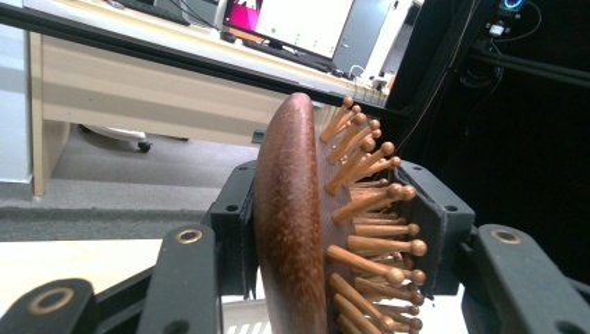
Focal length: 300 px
Q: Is distance camera to the monitor at (299, 22) smaller than 0.68 metres?
A: no
Q: Please estimate how far pixel (512, 263) lies from pixel (121, 95). Tell me briefly.
A: About 1.270 metres apart.
Q: Where along the depth axis is pixel (56, 130), counting from the camera? Tell me briefly.
A: It's about 1.244 metres away.
Q: Which is closer: pixel (539, 164), pixel (384, 21)? Tell me briefly.
A: That's pixel (539, 164).
Q: I'd like the distance from the camera to pixel (121, 95). Tell me briefly.
A: Pixel (121, 95) sits about 1.097 metres away.
Q: I'd like the distance from the camera to pixel (130, 29). Tell me briefly.
A: It's roughly 0.956 metres from the lens.
Q: Estimate the camera's range to pixel (294, 288). Tell me briefly.
A: 0.066 metres from the camera.
Q: How long would a straight line from the monitor at (299, 22) to pixel (539, 164) be? Tell me briefly.
A: I get 1.204 metres.
